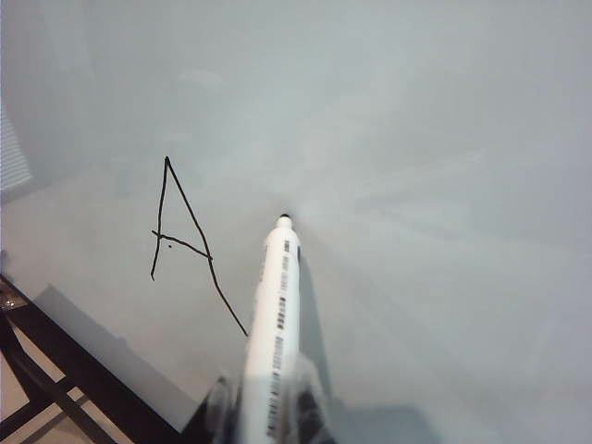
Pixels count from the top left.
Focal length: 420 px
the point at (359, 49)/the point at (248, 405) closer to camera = point at (248, 405)
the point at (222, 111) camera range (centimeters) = 19.0
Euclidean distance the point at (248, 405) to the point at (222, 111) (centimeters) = 13.4
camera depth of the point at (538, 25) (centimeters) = 10.6
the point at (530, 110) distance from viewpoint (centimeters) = 11.5
